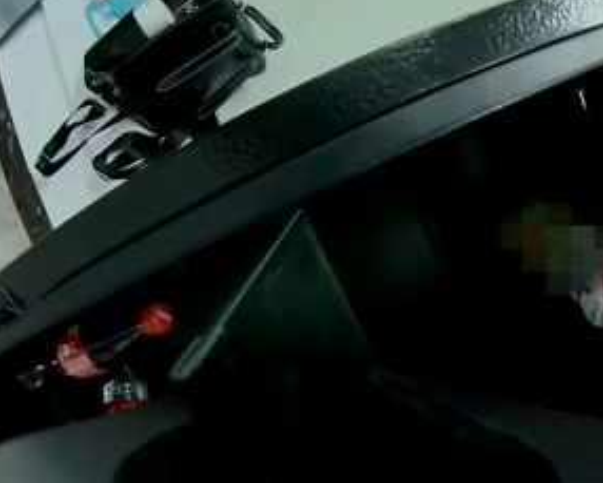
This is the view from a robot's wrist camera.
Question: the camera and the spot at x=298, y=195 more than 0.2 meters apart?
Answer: no

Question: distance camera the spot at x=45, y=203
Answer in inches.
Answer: ~24.3 inches

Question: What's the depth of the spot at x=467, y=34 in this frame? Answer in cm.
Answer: ~8.5 centimeters

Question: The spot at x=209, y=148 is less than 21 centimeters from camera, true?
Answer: yes

